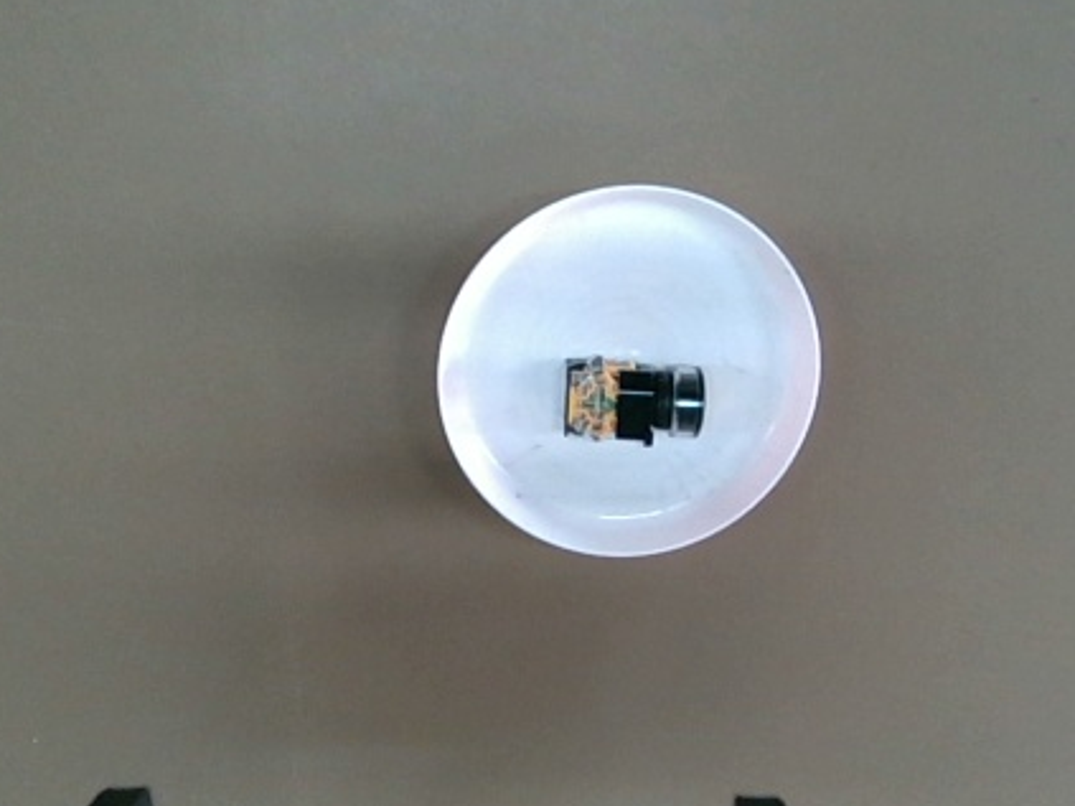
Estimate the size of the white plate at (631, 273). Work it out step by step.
Physical size ≈ 18.3 cm
Edges: (438, 371), (819, 371)
Apparent size = 819 - 438 = 381 px
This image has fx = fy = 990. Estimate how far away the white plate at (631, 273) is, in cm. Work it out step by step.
Depth = focal length · physical size / apparent size = 990 · 18.3 / 381 = 47.6 cm
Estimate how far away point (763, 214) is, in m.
0.462
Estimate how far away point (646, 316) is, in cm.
47.2
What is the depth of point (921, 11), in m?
0.434
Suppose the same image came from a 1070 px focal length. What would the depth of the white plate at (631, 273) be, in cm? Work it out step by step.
Depth = focal length · physical size / apparent size = 1070 · 18.3 / 381 = 51.4 cm
